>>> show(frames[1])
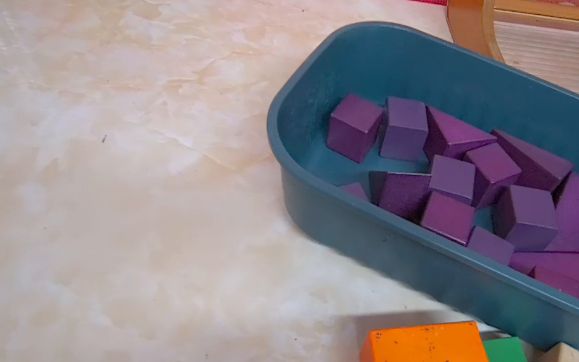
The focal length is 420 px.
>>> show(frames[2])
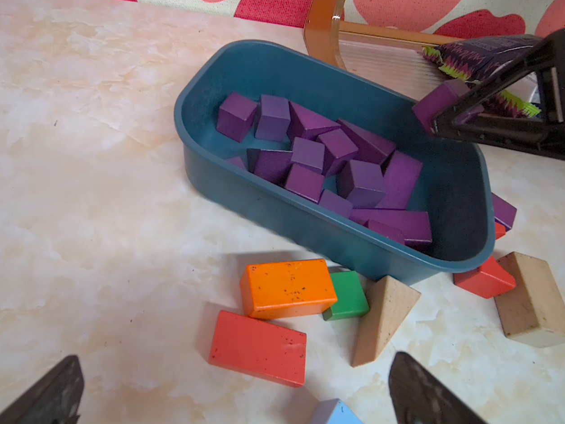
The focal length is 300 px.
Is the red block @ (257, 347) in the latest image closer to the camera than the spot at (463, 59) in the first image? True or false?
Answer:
true
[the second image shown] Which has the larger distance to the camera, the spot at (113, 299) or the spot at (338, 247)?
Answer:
spot at (338, 247)
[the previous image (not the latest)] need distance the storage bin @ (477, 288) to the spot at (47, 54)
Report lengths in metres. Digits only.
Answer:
0.354
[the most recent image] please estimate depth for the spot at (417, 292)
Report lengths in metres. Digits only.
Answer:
0.236
